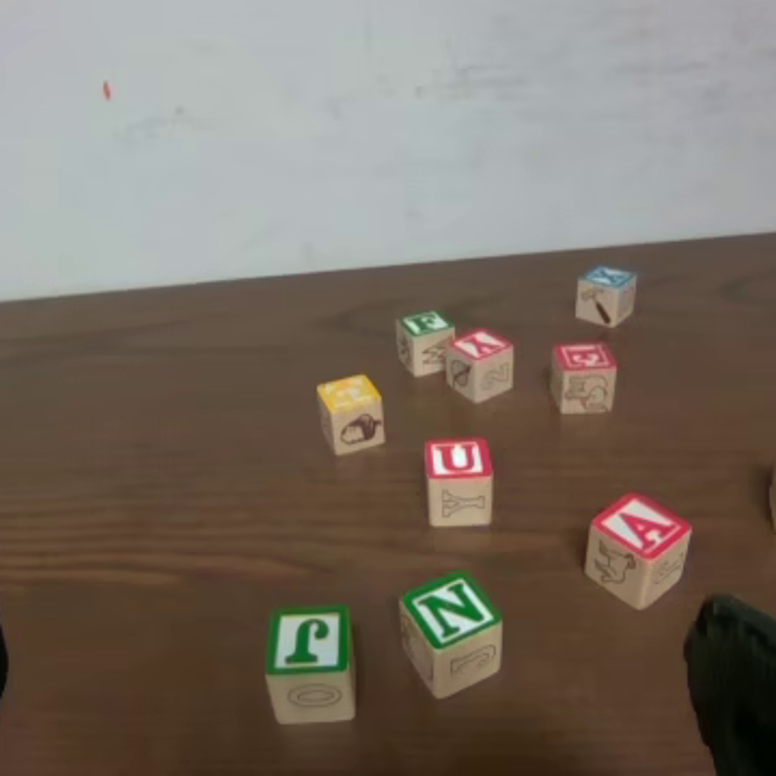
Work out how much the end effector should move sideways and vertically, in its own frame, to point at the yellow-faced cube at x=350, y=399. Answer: right by 0.6 cm / down by 10.3 cm
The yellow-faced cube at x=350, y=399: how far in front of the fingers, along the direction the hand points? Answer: about 27.4 cm
